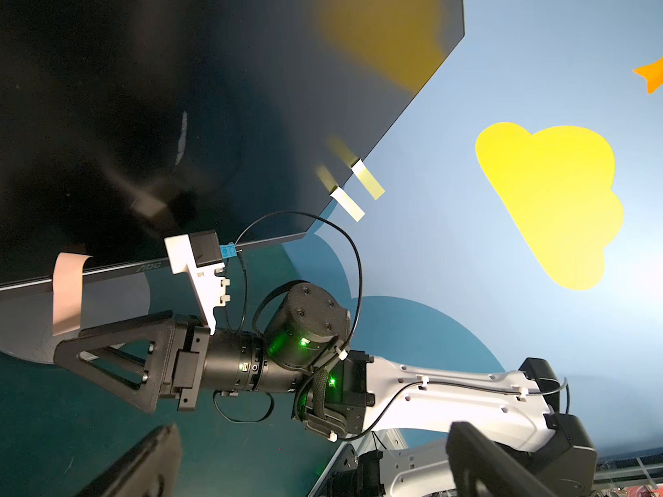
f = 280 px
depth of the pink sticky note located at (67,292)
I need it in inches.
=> 7.8 inches
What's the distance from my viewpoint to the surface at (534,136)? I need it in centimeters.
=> 58.2 centimeters
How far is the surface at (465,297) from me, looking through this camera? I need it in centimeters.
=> 67.1 centimeters
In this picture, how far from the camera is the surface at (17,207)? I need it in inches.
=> 5.7 inches
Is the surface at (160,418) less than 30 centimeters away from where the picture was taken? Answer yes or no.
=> no
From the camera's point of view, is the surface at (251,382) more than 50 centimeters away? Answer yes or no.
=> no
